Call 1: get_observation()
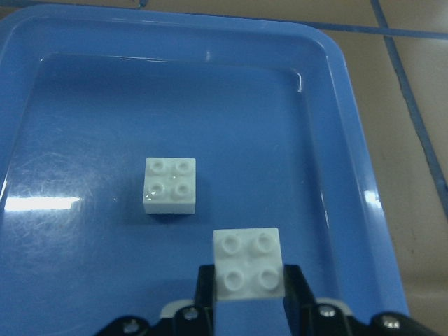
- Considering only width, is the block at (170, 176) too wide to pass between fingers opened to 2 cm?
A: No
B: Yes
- B
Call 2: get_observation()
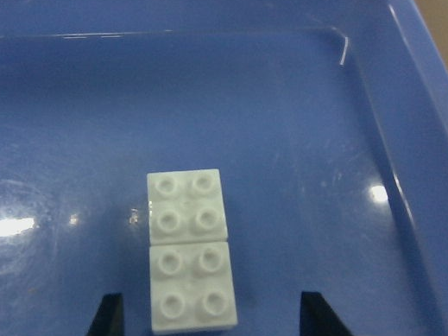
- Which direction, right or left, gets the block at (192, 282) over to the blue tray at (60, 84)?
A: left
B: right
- A
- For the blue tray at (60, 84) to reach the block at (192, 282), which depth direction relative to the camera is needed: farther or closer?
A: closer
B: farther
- A
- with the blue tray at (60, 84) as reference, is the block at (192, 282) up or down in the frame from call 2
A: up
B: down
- B
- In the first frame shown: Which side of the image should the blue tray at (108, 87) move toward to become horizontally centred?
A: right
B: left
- A
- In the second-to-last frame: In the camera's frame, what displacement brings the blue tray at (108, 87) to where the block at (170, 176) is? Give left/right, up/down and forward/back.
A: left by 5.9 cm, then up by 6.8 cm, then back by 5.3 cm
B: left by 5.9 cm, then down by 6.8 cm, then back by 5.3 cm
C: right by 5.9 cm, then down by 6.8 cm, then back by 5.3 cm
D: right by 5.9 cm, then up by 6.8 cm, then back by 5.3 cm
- C
